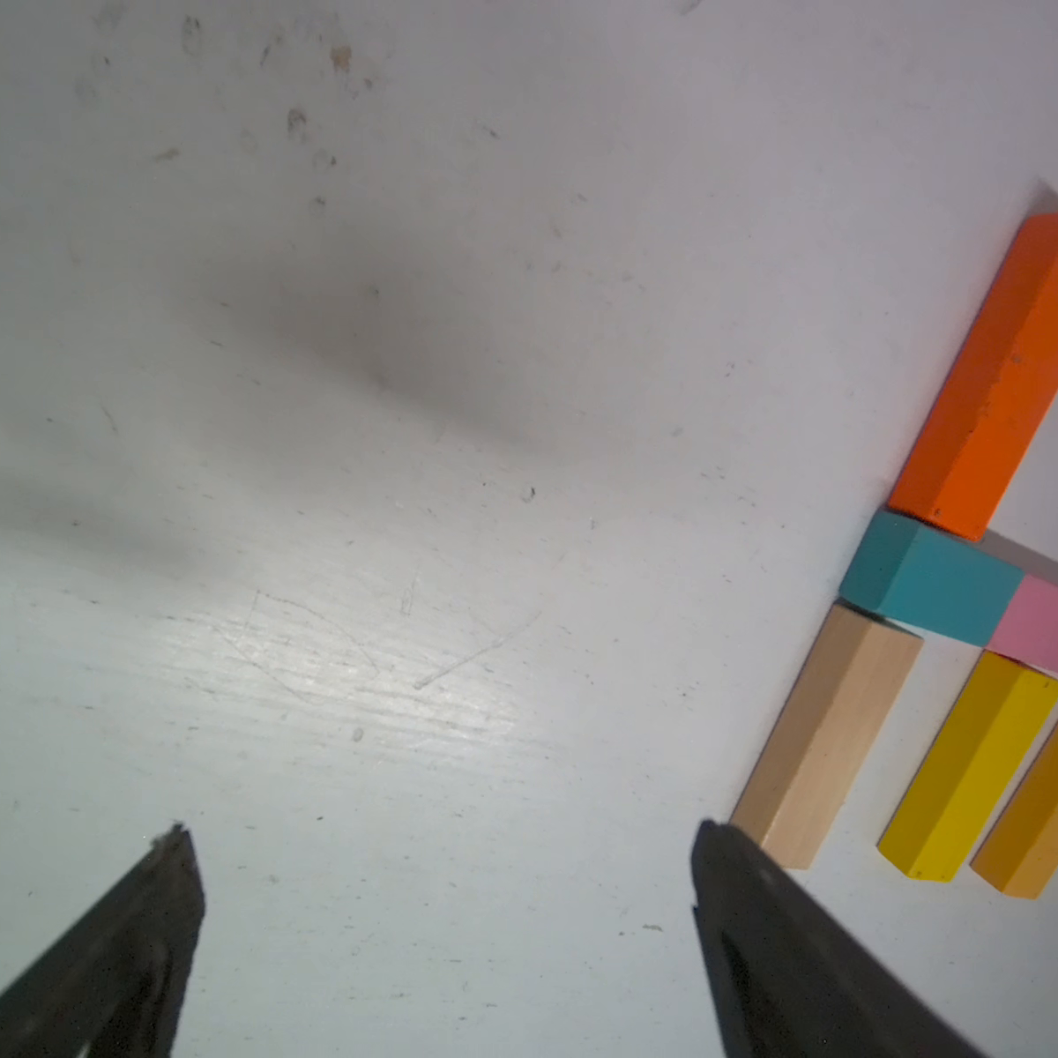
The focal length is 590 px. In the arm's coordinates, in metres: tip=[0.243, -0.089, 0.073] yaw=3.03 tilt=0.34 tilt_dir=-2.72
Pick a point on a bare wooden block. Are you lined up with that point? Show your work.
Bare wooden block: pixel (857, 666)
Going straight down, the gripper lands at: (387, 652)
Gap right in the image ≈ 0.148 m
Gap up in the image ≈ -0.022 m
Image right, in the arm's axes = (cos(yaw), sin(yaw)) = (cos(3.03), sin(3.03)) = (-0.994, 0.111)
Image up, in the arm's axes = (-sin(yaw), cos(yaw)) = (-0.111, -0.994)
Move = gap right · image right + gap up · image up = 0.148 · (-0.994, 0.111) + (-0.022) · (-0.111, -0.994) = (-0.145, 0.038) m
New position = tip + move = (0.243, -0.089) + (-0.145, 0.038) = (0.098, -0.051) m
Distance to move = √((-0.145)² + 0.038²) = 0.150 m
Lined up (within 0.02 m)? 0.150 ≥ 0.02, so no
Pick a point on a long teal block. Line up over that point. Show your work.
Long teal block: pixel (921, 578)
Going straight down, the gripper lands at: (387, 652)
Gap right in the image ≈ 0.166 m
Gap up in the image ≈ 0.006 m
Image right, in the arm's axes = (cos(yaw), sin(yaw)) = (cos(3.03), sin(3.03)) = (-0.994, 0.111)
Image up, in the arm's axes = (-sin(yaw), cos(yaw)) = (-0.111, -0.994)
Move = gap right · image right + gap up · image up = 0.166 · (-0.994, 0.111) + 0.006 · (-0.111, -0.994) = (-0.166, 0.012) m
New position = tip + move = (0.243, -0.089) + (-0.166, 0.012) = (0.077, -0.077) m
Distance to move = √((-0.166)² + 0.012²) = 0.166 m
Lined up to begin with (within 0.02 m)? 0.166 ≥ 0.02, so no
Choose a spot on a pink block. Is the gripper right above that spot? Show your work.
Pink block: pixel (1051, 622)
Going straight down, the gripper lands at: (387, 652)
Gap right in the image ≈ 0.239 m
Gap up in the image ≈ -0.020 m, after correcting for the viewing angle (in raw pixels, the point is above the landing spot)
Image right, in the arm's axes = (cos(yaw), sin(yaw)) = (cos(3.03), sin(3.03)) = (-0.994, 0.111)
Image up, in the arm's axes = (-sin(yaw), cos(yaw)) = (-0.111, -0.994)
Move = gap right · image right + gap up · image up = 0.239 · (-0.994, 0.111) + (-0.020) · (-0.111, -0.994) = (-0.235, 0.046) m
New position = tip + move = (0.243, -0.089) + (-0.235, 0.046) = (0.008, -0.043) m
Distance to move = √((-0.235)² + 0.046²) = 0.239 m
Lined up (within 0.02 m)? 0.239 ≥ 0.02, so no
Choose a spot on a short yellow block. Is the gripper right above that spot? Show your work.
Short yellow block: pixel (987, 736)
Going straight down, the gripper lands at: (387, 652)
Gap right in the image ≈ 0.225 m
Gap up in the image ≈ -0.063 m
Image right, in the arm's axes = (cos(yaw), sin(yaw)) = (cos(3.03), sin(3.03)) = (-0.994, 0.111)
Image up, in the arm's axes = (-sin(yaw), cos(yaw)) = (-0.111, -0.994)
Move = gap right · image right + gap up · image up = 0.225 · (-0.994, 0.111) + (-0.063) · (-0.111, -0.994) = (-0.217, 0.088) m
New position = tip + move = (0.243, -0.089) + (-0.217, 0.088) = (0.026, -0.001) m
Distance to move = √((-0.217)² + 0.088²) = 0.234 m
Lined up (within 0.02 m)? 0.234 ≥ 0.02, so no
